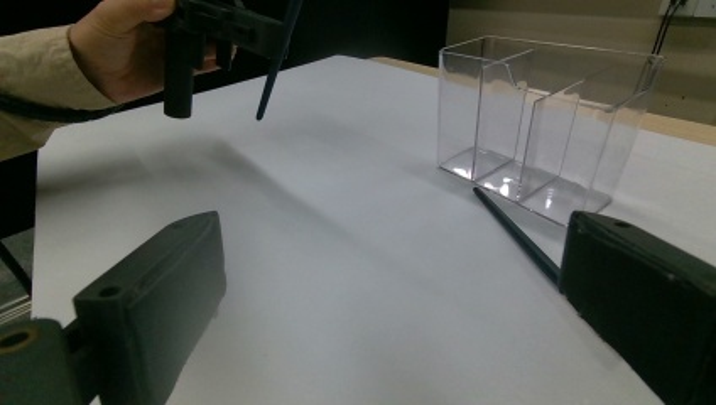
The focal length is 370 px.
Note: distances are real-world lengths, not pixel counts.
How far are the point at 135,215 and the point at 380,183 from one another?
0.210m

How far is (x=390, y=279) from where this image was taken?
22.3 centimetres

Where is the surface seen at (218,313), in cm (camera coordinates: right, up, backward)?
(-8.1, -6.5, -21.4)

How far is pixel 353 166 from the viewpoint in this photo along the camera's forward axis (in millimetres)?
345

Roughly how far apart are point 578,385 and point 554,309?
0.042m

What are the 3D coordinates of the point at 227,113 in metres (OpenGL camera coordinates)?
(-0.176, 0.119, -0.496)

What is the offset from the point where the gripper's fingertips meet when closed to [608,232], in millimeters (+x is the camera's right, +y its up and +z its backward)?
(43, 0, 37)

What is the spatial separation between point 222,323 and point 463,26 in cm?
175.7

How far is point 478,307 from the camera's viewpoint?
0.199 meters

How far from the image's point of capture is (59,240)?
289mm

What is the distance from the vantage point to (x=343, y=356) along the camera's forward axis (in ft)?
0.601

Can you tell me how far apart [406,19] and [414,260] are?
1.221m

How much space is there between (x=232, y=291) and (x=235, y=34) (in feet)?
0.577

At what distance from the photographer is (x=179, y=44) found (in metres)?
0.294

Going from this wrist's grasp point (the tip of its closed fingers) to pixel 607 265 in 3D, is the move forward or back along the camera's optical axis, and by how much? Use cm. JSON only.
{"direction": "back", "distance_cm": 3.8}

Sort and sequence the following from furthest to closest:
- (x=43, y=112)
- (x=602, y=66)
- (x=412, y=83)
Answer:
1. (x=412, y=83)
2. (x=43, y=112)
3. (x=602, y=66)

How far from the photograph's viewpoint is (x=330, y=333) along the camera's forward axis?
0.642ft

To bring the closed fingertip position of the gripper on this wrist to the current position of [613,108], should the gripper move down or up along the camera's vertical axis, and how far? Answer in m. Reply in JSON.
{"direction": "up", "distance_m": 0.057}

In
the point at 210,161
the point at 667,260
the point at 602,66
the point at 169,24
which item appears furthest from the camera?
the point at 210,161

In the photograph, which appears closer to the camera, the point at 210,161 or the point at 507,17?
the point at 210,161

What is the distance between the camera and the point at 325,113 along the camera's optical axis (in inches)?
18.28

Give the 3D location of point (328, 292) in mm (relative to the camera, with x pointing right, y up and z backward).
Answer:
(-17, -54, -219)

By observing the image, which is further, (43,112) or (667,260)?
(43,112)

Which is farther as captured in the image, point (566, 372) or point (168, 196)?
point (168, 196)

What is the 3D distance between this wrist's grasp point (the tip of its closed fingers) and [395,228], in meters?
0.152

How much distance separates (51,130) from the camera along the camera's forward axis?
31.6 cm

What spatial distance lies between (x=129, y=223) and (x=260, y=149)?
147mm
